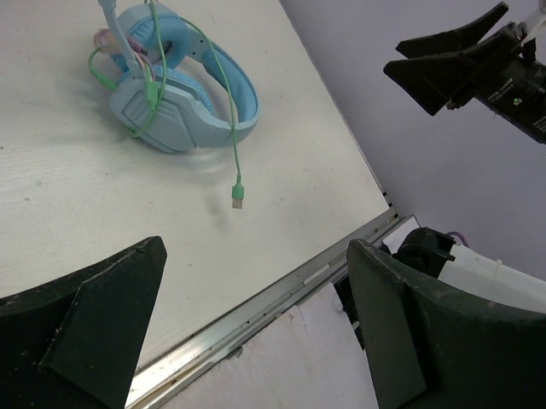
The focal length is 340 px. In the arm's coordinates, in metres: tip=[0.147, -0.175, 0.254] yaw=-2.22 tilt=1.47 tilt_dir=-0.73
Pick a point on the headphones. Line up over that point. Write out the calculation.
Headphones: at (165, 108)
Where the gripper would land: (93, 330)
Gap right in the image ~ -0.005 m (measured in the arm's xy plane; from this camera angle, the point appears right of the landing spot)
Gap up in the image ~ 0.223 m
Image right, in the arm's axes = (cos(yaw), sin(yaw)) = (cos(-2.22), sin(-2.22)) = (-0.605, -0.797)
Image up, in the arm's axes = (-sin(yaw), cos(yaw)) = (0.797, -0.605)
Move = gap right * image right + gap up * image up = -0.005 * (-0.605, -0.797) + 0.223 * (0.797, -0.605) = (0.181, -0.131) m
New position = tip + move = (0.147, -0.175) + (0.181, -0.131) = (0.328, -0.306) m
Distance to move = sqrt(0.181**2 + (-0.131)**2) = 0.223 m
Lined up already (within 0.02 m)? 0.223 >= 0.02, so no
